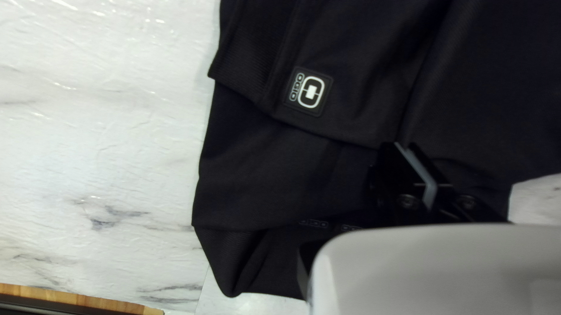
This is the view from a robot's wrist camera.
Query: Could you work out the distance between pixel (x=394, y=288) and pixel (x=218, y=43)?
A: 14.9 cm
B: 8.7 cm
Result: A
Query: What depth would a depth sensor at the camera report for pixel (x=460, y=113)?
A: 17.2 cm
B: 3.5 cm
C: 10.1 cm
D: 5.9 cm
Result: A
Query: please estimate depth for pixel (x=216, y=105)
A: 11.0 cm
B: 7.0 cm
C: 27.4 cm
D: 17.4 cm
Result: D
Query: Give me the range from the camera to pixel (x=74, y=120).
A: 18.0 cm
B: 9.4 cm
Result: A
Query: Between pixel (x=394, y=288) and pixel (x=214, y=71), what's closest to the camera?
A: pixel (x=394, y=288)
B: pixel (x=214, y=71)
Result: A
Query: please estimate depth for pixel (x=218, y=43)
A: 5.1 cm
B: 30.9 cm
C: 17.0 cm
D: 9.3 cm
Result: C
